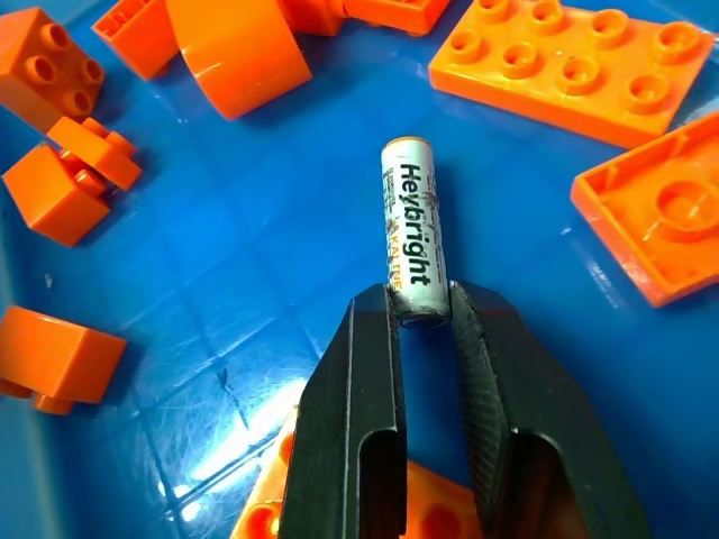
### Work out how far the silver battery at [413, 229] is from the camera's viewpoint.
About 0.103 m.

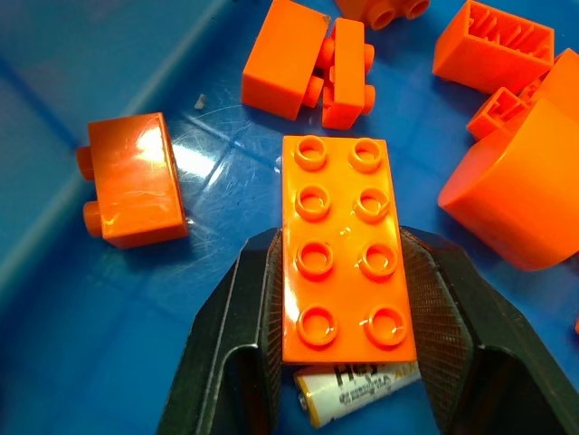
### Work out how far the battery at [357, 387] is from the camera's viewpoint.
About 0.085 m.

